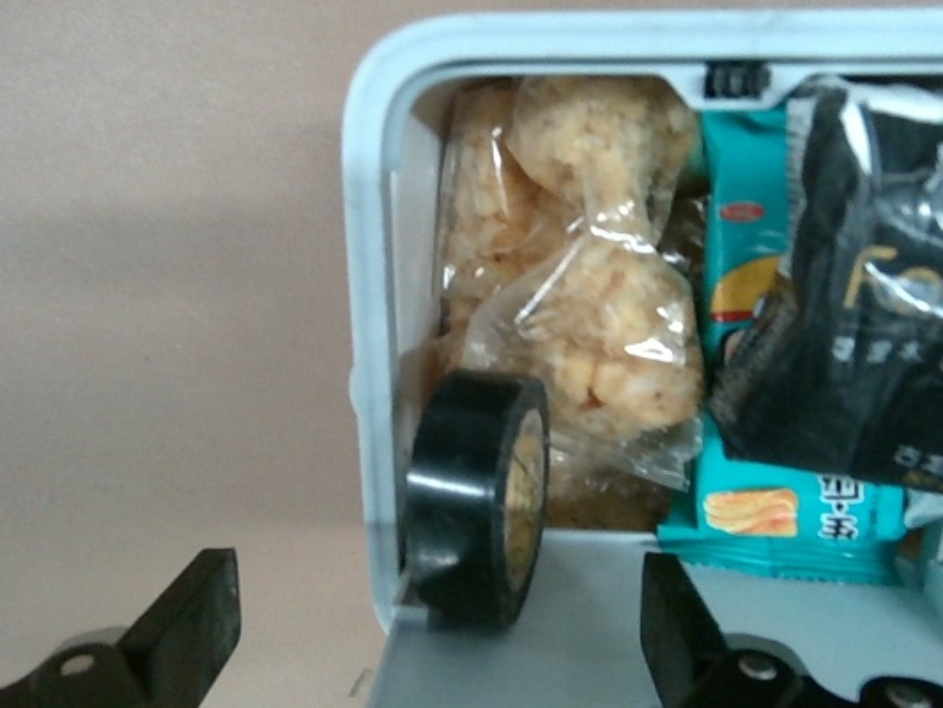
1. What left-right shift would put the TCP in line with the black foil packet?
Right: 80mm
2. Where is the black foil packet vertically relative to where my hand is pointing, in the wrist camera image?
Up: 67mm
